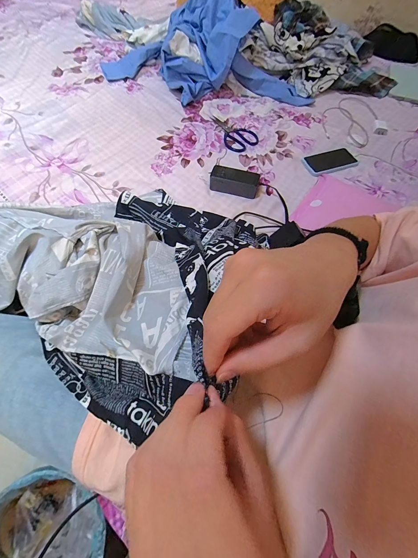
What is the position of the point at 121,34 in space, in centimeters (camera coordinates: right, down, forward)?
(-35.1, -97.6, 93.3)

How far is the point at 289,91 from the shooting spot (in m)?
0.892

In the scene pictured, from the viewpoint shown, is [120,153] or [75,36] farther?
[75,36]

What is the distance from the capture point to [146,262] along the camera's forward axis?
41.0 cm

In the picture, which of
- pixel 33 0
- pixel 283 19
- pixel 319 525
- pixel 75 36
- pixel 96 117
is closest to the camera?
pixel 319 525

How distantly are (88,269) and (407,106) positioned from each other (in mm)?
1244

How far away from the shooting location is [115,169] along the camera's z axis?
689 millimetres

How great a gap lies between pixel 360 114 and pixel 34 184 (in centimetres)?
109.0

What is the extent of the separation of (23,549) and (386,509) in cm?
68.6

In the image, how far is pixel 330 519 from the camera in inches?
7.85

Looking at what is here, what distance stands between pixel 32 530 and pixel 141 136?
982 millimetres

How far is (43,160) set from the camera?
0.691 metres

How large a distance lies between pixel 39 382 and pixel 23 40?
1338 mm

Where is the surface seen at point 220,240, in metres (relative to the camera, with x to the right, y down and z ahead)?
(0.018, -0.067, 0.417)

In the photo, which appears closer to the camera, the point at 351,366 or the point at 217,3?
the point at 351,366

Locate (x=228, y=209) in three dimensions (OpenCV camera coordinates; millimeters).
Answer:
(49, -186, 652)

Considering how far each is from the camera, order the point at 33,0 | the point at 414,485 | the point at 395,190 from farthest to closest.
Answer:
1. the point at 33,0
2. the point at 395,190
3. the point at 414,485

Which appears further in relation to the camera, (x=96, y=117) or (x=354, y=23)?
(x=354, y=23)

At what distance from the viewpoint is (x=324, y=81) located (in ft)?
2.965

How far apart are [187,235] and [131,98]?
66.8 centimetres

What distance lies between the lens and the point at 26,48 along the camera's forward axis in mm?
918

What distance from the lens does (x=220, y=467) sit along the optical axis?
0.118m

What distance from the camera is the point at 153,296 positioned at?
0.372 meters
